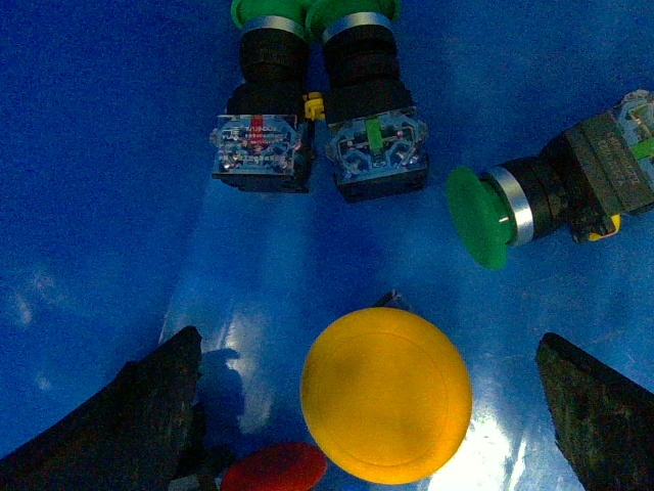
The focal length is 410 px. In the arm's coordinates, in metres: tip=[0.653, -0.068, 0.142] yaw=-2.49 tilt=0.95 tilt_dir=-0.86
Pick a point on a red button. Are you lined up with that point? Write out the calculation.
Red button: at (275, 469)
Where the gripper would land, going straight down: (362, 335)
Error right in the image ≈ -0.030 m
Error up in the image ≈ -0.034 m
Image right, in the arm's axes = (cos(yaw), sin(yaw)) = (cos(-2.49), sin(-2.49)) = (-0.795, -0.606)
Image up, in the arm's axes = (-sin(yaw), cos(yaw)) = (0.606, -0.795)
Move = error right × image right + error up × image up = -0.030 × (-0.795, -0.606) + (-0.034) × (0.606, -0.795) = (0.003, 0.045) m
New position = tip + move = (0.653, -0.068) + (0.003, 0.045) = (0.656, -0.023) m
Distance to move = √(0.003² + 0.045²) = 0.045 m
Lined up (within 0.02 m)? 0.045 ≥ 0.02, so no
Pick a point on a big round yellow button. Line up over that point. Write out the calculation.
Big round yellow button: at (386, 398)
Where the gripper would land, going straight down: (362, 335)
Error right in the image ≈ 0.005 m
Error up in the image ≈ -0.015 m
Image right, in the arm's axes = (cos(yaw), sin(yaw)) = (cos(-2.49), sin(-2.49)) = (-0.795, -0.606)
Image up, in the arm's axes = (-sin(yaw), cos(yaw)) = (0.606, -0.795)
Move = error right × image right + error up × image up = 0.005 × (-0.795, -0.606) + (-0.015) × (0.606, -0.795) = (-0.013, 0.009) m
New position = tip + move = (0.653, -0.068) + (-0.013, 0.009) = (0.640, -0.059) m
Distance to move = √((-0.013)² + 0.009²) = 0.016 m
Lined up before the move (within 0.02 m)? 0.016 < 0.02, so yes
